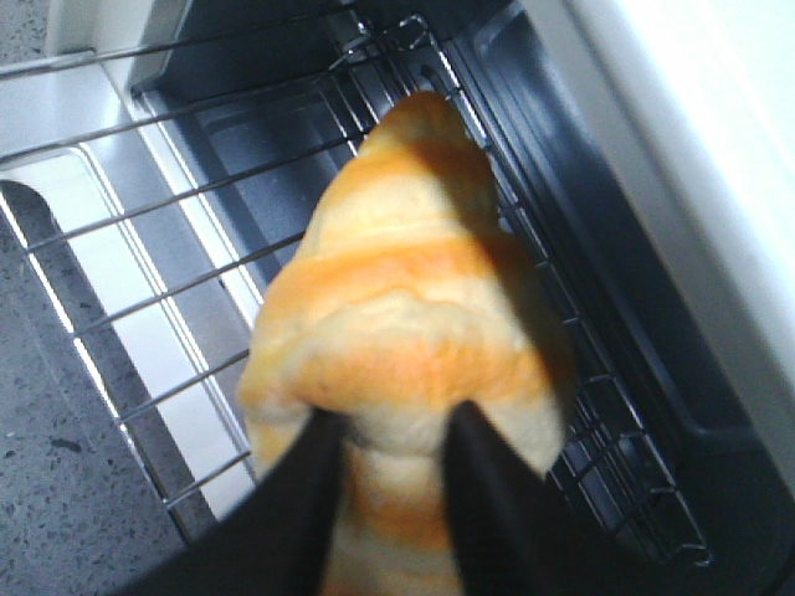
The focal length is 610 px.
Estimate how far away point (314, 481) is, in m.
0.085
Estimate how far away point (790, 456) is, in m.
0.087
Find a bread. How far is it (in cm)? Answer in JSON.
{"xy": [406, 311], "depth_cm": 10.3}
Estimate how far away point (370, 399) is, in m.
0.100
